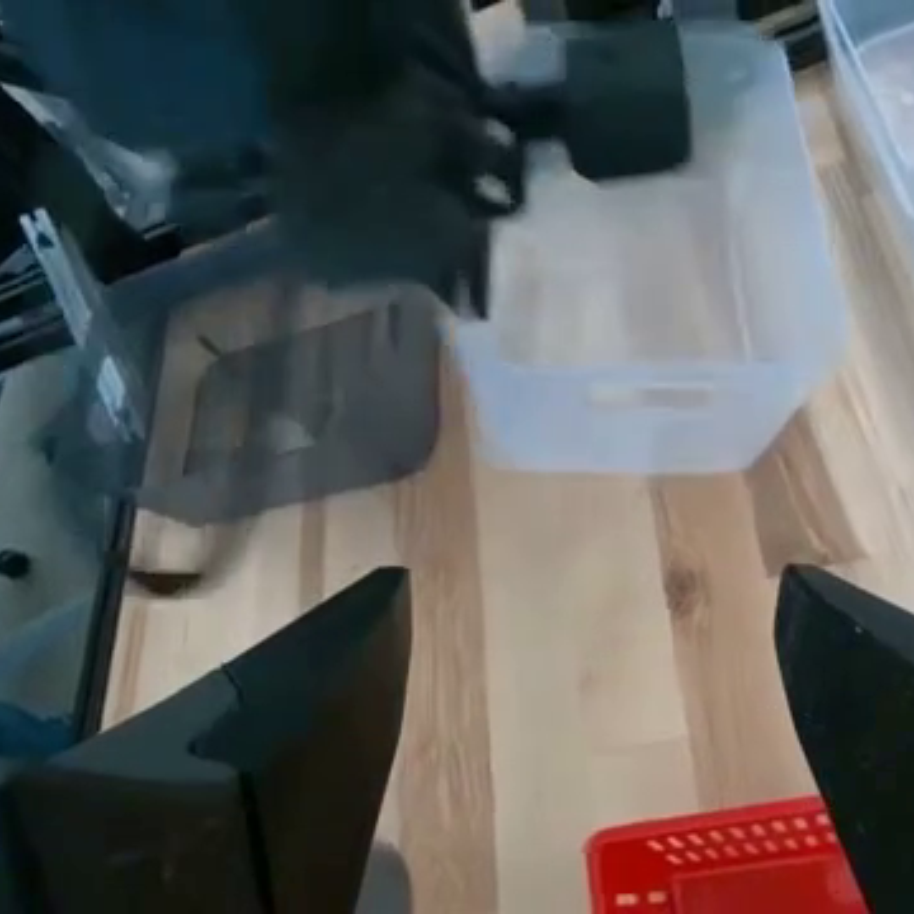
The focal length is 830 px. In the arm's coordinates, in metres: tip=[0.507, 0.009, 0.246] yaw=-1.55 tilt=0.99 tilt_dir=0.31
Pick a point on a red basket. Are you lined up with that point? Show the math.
Red basket: pixel (740, 861)
Where the gripper would land, going straight down: (794, 827)
Offset right in the image ≈ -0.024 m
Offset up in the image ≈ -0.005 m
Image right, in the arm's axes = (cos(yaw), sin(yaw)) = (cos(-1.55), sin(-1.55)) = (0.021, -1.000)
Image up, in the arm's axes = (-sin(yaw), cos(yaw)) = (1.000, 0.021)
Move = offset right · image right + offset up · image up = -0.024 · (0.021, -1.000) + (-0.005) · (1.000, 0.021) = (-0.006, 0.024) m
New position = tip + move = (0.507, 0.009) + (-0.006, 0.024) = (0.501, 0.033) m
Distance to move = √((-0.006)² + 0.024²) = 0.025 m
Lined up (within 0.02 m)? 0.025 ≥ 0.02, so no
